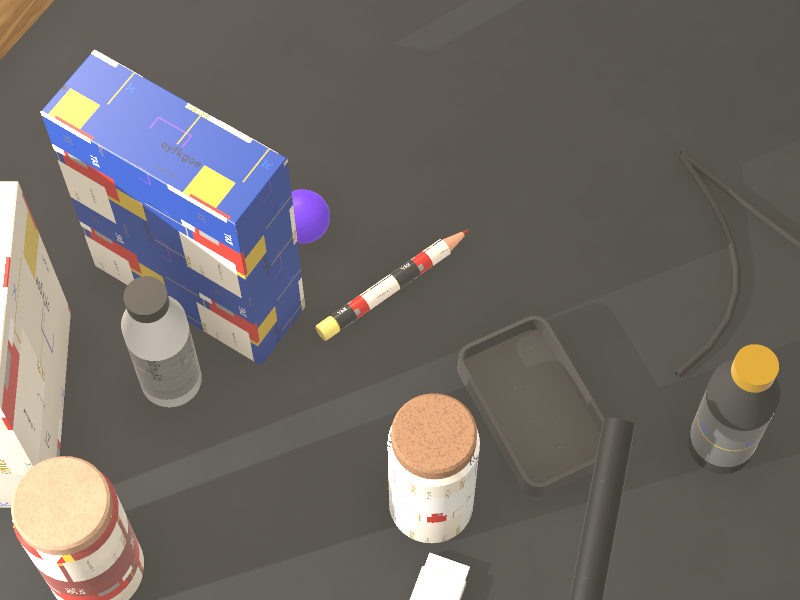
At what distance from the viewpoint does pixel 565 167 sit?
4.521 feet

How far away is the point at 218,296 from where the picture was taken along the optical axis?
1.228m

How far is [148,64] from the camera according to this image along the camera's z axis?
1.423 meters

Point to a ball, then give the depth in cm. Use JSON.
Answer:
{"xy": [310, 215], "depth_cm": 131.4}

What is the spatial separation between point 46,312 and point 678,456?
478 mm

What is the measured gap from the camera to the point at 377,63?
4.667 feet

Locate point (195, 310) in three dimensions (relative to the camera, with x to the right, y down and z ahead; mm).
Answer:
(-155, 8, 1284)

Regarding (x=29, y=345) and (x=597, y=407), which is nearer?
(x=29, y=345)

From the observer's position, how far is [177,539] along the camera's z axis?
4.069 ft

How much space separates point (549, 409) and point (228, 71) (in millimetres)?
400

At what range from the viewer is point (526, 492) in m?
1.254

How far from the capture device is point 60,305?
1280 mm

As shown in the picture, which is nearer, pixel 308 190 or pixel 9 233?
pixel 9 233

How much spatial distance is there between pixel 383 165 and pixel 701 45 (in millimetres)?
292

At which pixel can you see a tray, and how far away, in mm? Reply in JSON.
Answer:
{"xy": [533, 404], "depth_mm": 1283}

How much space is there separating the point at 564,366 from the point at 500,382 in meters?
0.050

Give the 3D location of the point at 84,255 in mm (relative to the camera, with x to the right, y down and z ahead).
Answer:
(-250, -35, 1343)

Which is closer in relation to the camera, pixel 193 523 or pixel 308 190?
pixel 193 523

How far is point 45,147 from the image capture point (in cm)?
138.7
